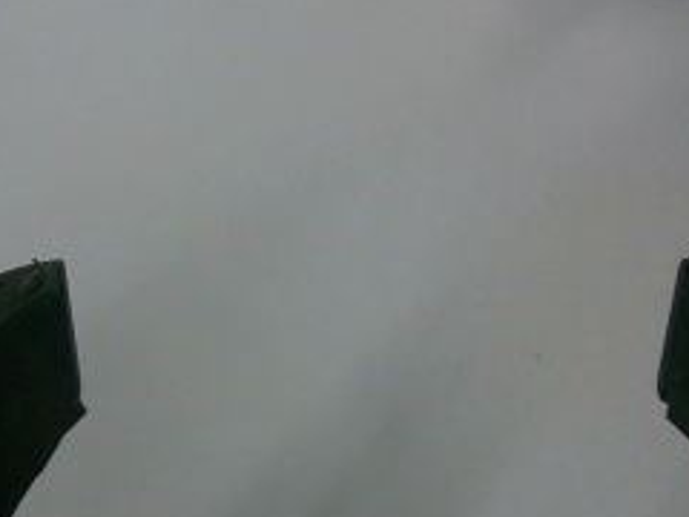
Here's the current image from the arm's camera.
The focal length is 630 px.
the spot at (x=285, y=67) z-depth = 11.1 inches
depth gap the spot at (x=653, y=64) vs the spot at (x=380, y=346) = 3.4 inches
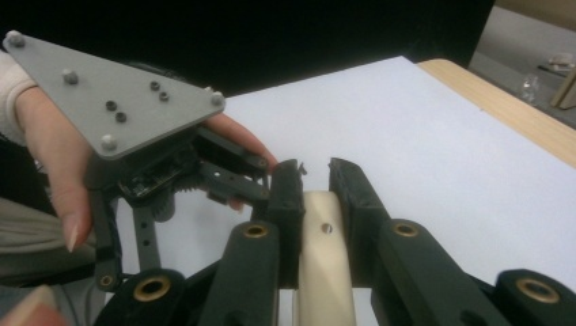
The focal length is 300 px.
the spot at (x=287, y=196) z-depth = 3.1 inches
depth gap the spot at (x=546, y=106) vs the spot at (x=372, y=137) = 41.7 inches
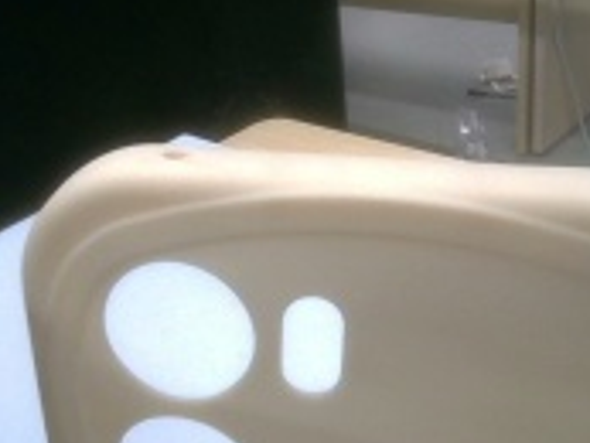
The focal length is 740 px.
the spot at (x=264, y=107) z-depth = 64.5 inches
depth gap the spot at (x=352, y=86) vs the spot at (x=451, y=148) = 17.5 inches
